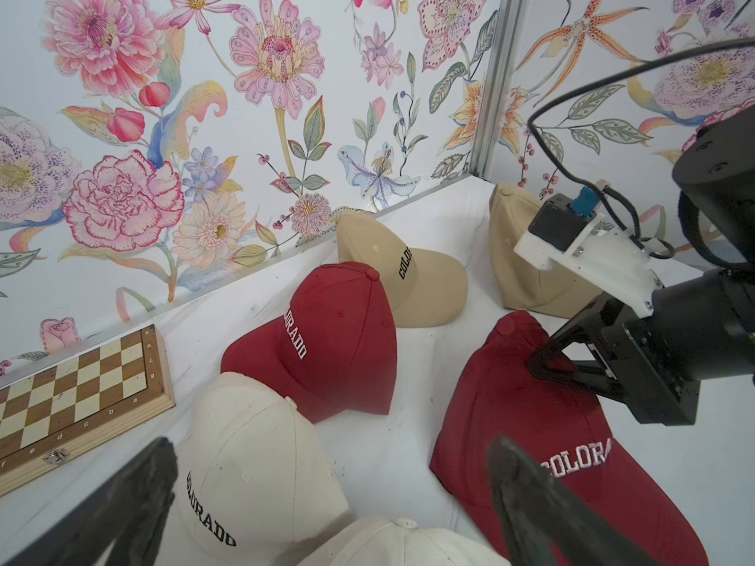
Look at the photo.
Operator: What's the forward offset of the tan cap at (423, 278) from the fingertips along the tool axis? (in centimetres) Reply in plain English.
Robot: The forward distance from the fingertips along the gripper's pointing direction to the tan cap at (423, 278) is 37.2 centimeters.
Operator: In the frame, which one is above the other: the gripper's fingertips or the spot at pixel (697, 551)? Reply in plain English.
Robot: The gripper's fingertips appear above the spot at pixel (697, 551) in the frame.
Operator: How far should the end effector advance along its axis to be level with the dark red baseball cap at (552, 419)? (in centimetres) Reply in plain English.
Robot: The gripper's remaining advance to be level with the dark red baseball cap at (552, 419) is 11.4 centimeters.
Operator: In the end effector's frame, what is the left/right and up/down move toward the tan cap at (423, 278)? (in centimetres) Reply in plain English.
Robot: The sideways and vertical offset from the gripper's axis to the tan cap at (423, 278) is 14.0 centimeters right and 13.5 centimeters down.
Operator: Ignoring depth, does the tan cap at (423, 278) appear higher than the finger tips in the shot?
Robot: Yes.
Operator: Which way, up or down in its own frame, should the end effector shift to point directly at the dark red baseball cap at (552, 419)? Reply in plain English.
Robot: In the tool frame, the vertical direction toward the dark red baseball cap at (552, 419) is down.
